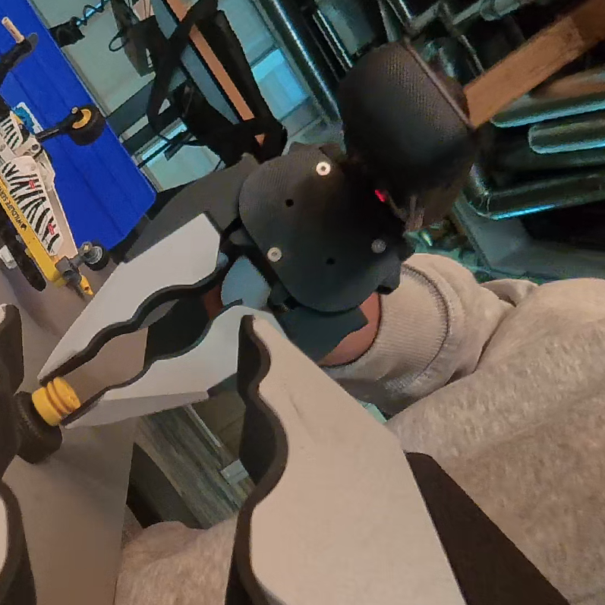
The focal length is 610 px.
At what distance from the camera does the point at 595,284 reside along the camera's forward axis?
42.2 cm

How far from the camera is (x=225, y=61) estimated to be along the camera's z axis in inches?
73.54

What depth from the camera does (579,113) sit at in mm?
3205

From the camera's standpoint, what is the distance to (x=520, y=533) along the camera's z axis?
235 mm

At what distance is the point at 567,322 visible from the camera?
1.238 ft

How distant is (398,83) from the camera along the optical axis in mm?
196

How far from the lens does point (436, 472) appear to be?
9.4 cm

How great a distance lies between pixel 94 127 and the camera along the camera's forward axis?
1.485ft
